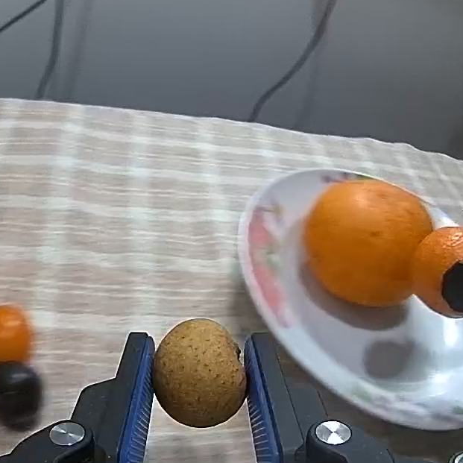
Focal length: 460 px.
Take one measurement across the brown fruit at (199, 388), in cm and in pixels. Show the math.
True size: about 2.9 cm
Edges: (199, 318), (199, 428)
Size in pixels = 428 - 318 = 110 px
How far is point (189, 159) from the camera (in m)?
0.322
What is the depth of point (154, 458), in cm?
16.4
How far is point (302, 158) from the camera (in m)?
0.360
